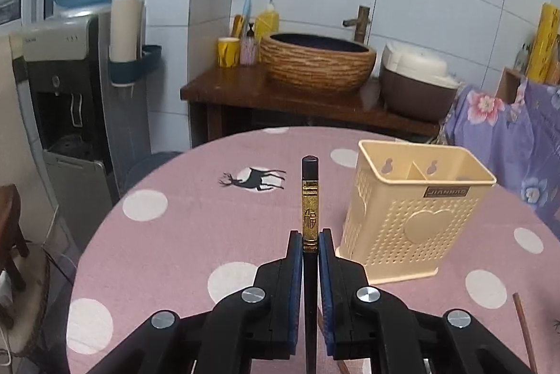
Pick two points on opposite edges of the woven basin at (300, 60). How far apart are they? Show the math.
Actual span ≈ 34.6 cm
Opposite edges: (260, 54), (371, 71)
Span in pixels = √((371 − 260)² + (71 − 54)²) = 112 px
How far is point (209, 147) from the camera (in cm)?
52.7
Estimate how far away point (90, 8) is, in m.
0.53
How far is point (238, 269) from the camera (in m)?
0.32
